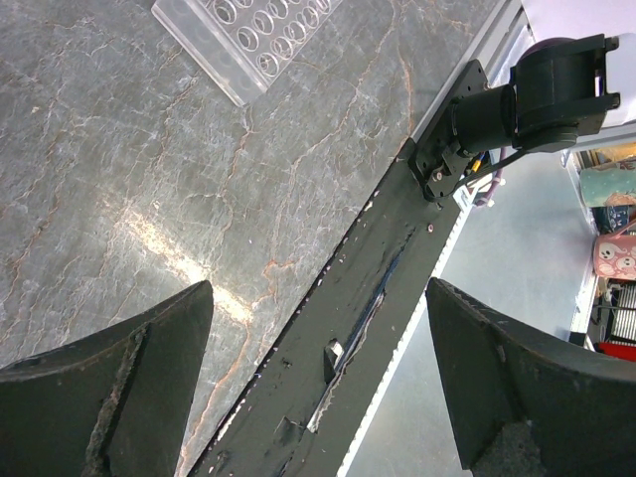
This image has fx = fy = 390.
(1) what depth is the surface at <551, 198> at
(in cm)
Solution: Depth: 63.8 centimetres.
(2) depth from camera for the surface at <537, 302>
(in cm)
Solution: I'd estimate 58.6 centimetres.
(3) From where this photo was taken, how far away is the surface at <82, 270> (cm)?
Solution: Somewhere near 20.4 centimetres.
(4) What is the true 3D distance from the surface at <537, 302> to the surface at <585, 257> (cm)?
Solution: Looks like 25.1 centimetres.
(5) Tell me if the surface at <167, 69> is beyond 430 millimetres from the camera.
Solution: no
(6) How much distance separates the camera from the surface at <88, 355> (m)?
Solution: 0.080 metres from the camera.
